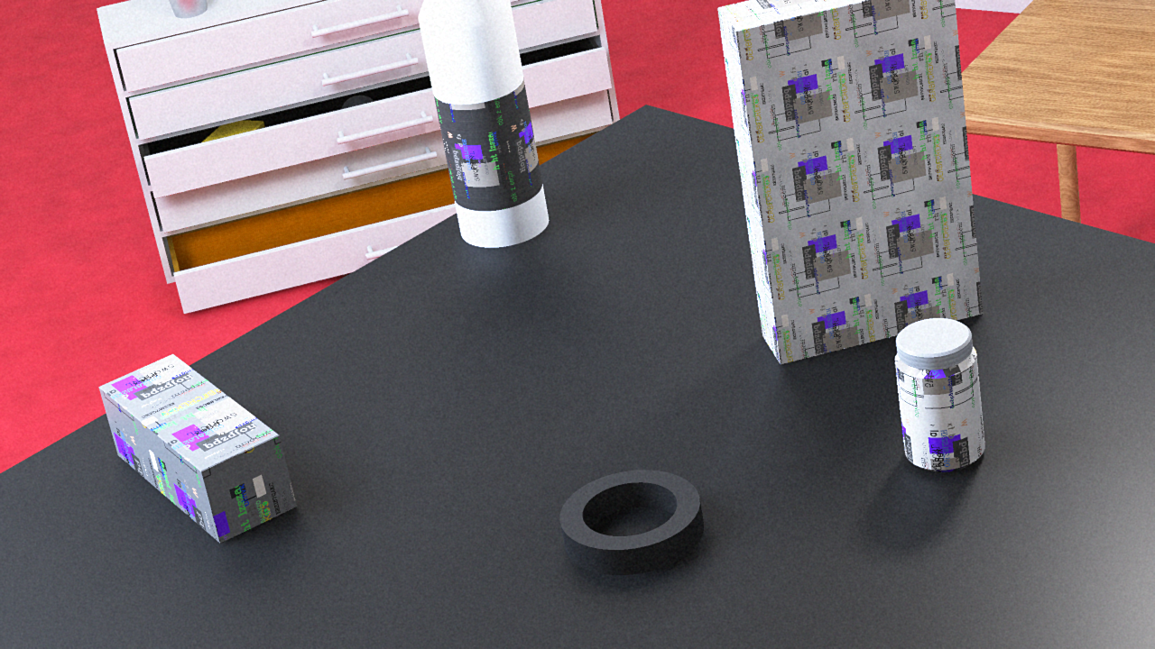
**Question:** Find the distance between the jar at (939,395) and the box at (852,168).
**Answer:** Somewhere around 25 cm.

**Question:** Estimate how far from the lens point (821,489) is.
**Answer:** I'd say 210 cm.

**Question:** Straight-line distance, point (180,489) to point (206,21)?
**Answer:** Approximately 217 cm.

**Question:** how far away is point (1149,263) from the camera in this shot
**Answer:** It's about 233 cm away.

